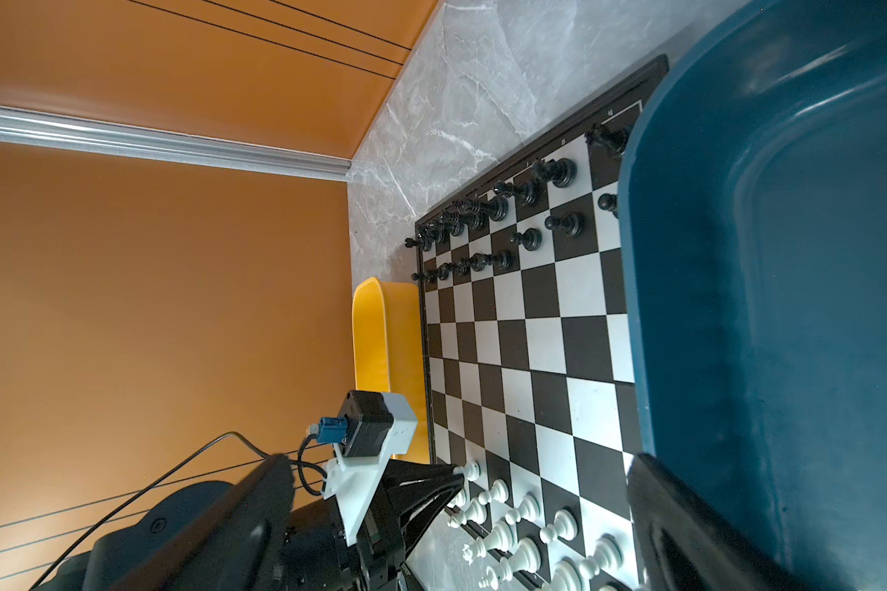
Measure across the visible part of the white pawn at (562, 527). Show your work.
True size ≈ 2.3 cm
Endpoints: (549, 543), (573, 516)
Size in the image = √((573 − 549)² + (543 − 516)²) = 36 px
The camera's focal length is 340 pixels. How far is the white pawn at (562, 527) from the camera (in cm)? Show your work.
Distance from the camera = focal length × true size / size in the image = 340 × 2.3 / 36 = 21.7 cm
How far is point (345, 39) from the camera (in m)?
0.519
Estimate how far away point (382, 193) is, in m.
0.617
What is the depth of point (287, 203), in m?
0.821
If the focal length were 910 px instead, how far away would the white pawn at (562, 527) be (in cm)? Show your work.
Distance from the camera = focal length × true size / size in the image = 910 × 2.3 / 36 = 58.1 cm
